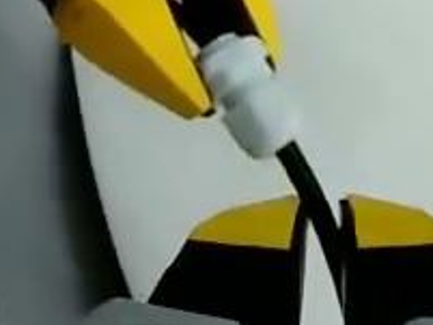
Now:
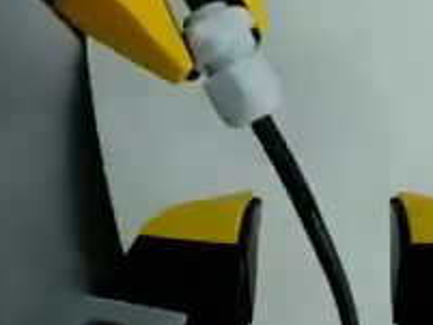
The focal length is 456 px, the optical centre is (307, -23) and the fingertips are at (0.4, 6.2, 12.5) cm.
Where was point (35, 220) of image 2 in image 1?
[22, 224]
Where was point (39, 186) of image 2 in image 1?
[25, 186]
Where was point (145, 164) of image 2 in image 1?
[135, 162]
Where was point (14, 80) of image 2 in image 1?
out of view
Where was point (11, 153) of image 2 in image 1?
out of view
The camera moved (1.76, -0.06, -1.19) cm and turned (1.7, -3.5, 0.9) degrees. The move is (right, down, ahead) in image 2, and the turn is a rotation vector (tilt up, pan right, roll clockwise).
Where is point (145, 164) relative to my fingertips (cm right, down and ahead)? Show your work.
Match in image 1: (135, 162)
Lens distortion: large, but it has little effect on this depth
Corrected for the turn = (135, 162) rotated by (-1.7, 3.5, -0.9) degrees = (167, 176)
Parallax in x = 167 - 145 = 22 px
Pixels from centre = 167 - 307 = -140 px
Depth = (focal length × move right - pixels from centre × move ahead) / parallax = (456 × 1.76 - (-140) × (-1.19)) / 22 = (802.56 - 166.6) / 22 = 635.96 / 22 = 28.9 cm
Right of the camera ≈ -11.5 cm
Down from the camera ≈ 13.2 cm
Offset = (right, down, depth) - fingertips = (-11.5, 13.2, 28.9) - (0.4, 6.2, 12.5) = (-11.9, 7.0, 16.4) cm
If I closed now, would that point be between the fingertips? no
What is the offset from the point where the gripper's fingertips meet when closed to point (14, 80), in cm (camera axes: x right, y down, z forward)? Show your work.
Match in image 1: out of view, so can't triangulate
Depth by eye ≈ 27.8 cm
Right of the camera ≈ -21.5 cm
Down from the camera ≈ 7.5 cm
Offset = (right, down, depth) - fingertips = (-21.5, 7.5, 27.8) - (0.4, 6.2, 12.5) = (-21.9, 1.3, 15.3) cm
If I closed now, would that point be between the fingertips? no
